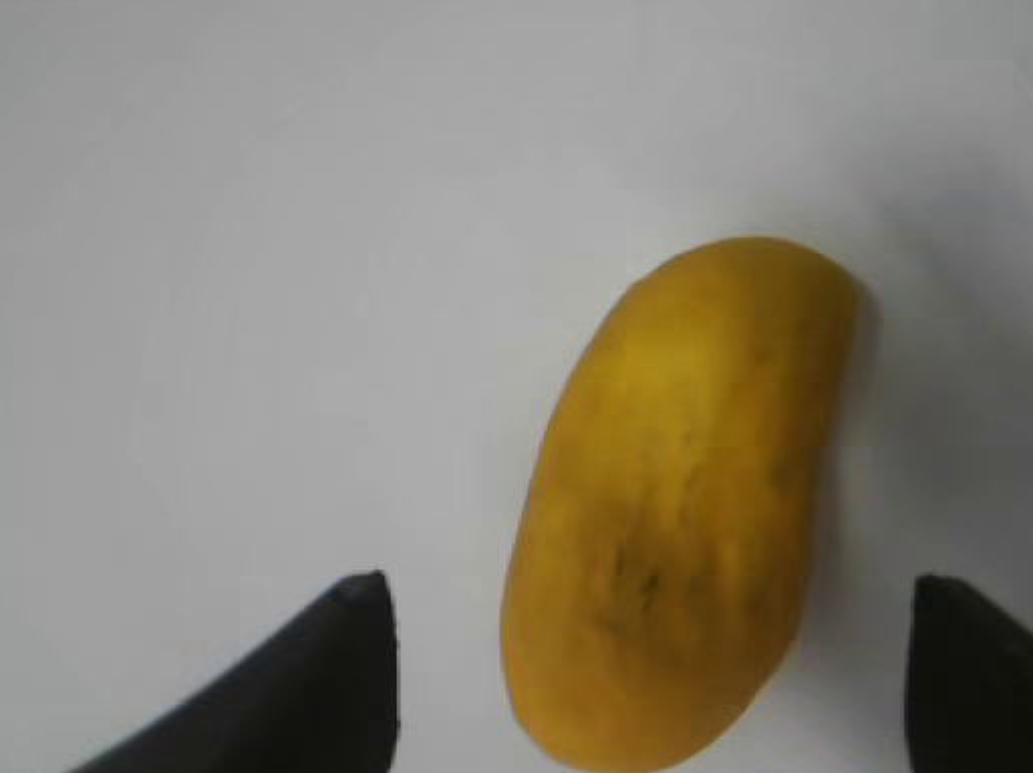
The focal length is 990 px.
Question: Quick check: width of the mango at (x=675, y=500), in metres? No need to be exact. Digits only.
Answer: 0.06

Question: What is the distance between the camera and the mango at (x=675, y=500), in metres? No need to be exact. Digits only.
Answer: 0.19

